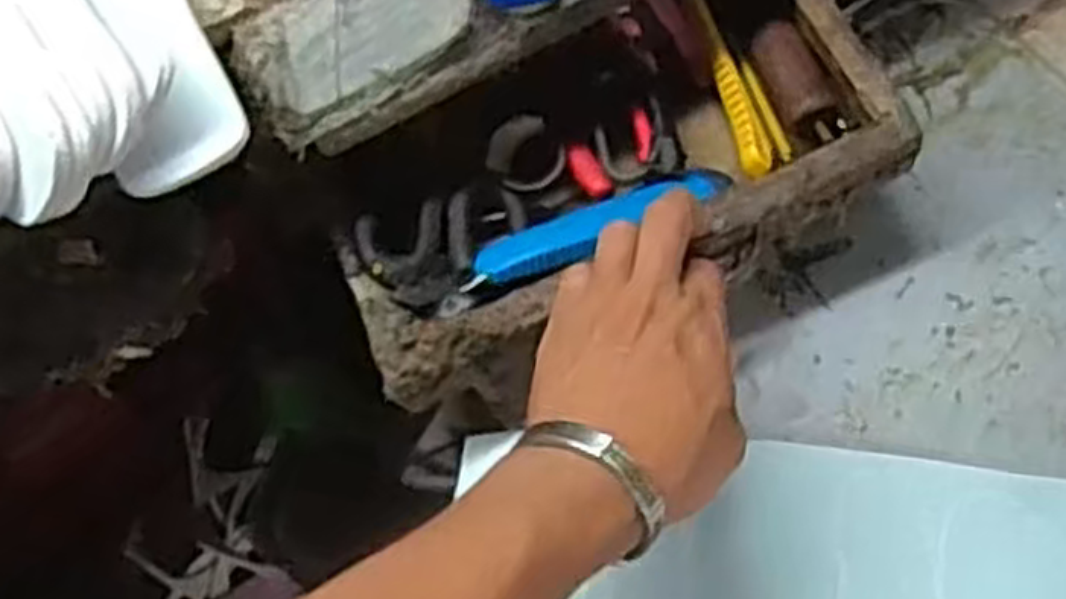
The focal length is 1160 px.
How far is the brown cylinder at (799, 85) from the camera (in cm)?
63.1
